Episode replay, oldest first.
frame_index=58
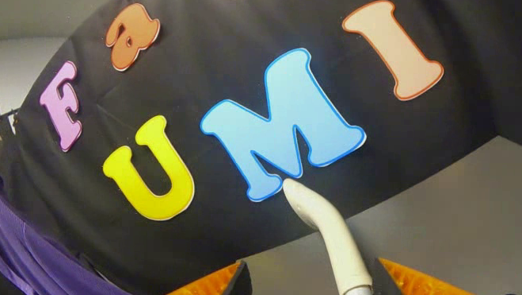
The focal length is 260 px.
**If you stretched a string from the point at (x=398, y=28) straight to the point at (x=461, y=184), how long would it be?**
19.1 inches.

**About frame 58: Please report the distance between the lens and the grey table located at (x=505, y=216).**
7.4 inches.

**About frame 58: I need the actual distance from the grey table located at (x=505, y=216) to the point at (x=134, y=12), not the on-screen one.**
41.5 inches.

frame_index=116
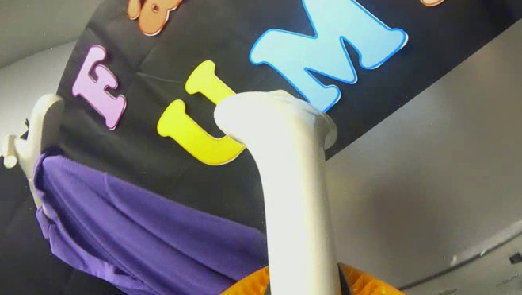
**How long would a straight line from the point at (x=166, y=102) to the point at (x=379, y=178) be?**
27.6 inches.

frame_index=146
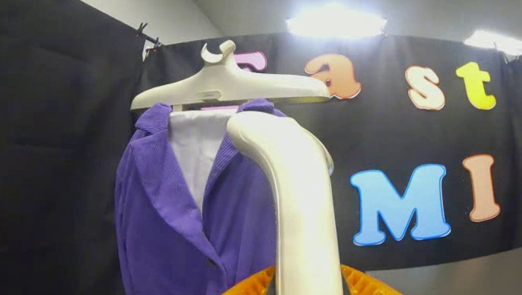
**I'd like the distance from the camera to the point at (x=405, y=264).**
27.9 inches.

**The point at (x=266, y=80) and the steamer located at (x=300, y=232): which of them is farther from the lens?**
The point at (x=266, y=80).

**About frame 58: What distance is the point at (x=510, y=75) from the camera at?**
15.9 inches.

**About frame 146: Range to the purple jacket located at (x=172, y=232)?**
14.4 inches.

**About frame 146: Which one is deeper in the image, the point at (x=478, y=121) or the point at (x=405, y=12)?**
The point at (x=405, y=12).

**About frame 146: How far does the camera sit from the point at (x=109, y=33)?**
38.6 inches.

